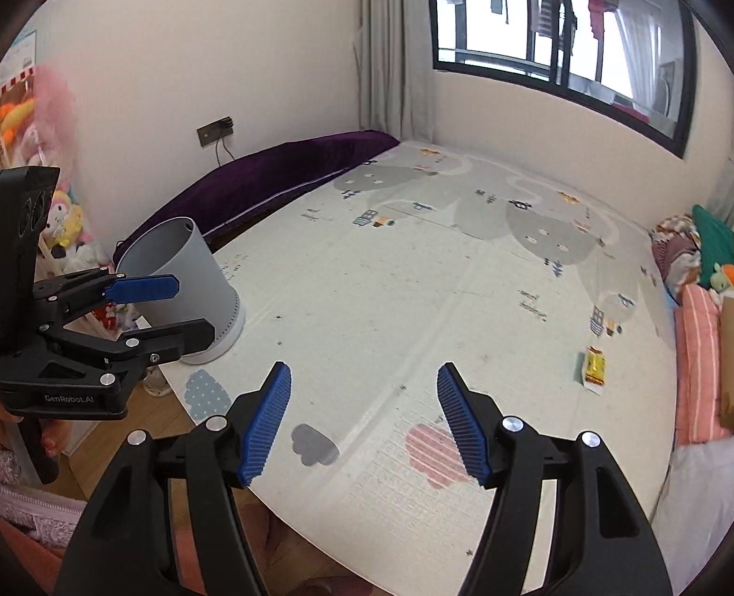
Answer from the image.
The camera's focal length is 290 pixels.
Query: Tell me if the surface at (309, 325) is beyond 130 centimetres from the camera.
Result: no
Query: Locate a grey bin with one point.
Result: (186, 284)
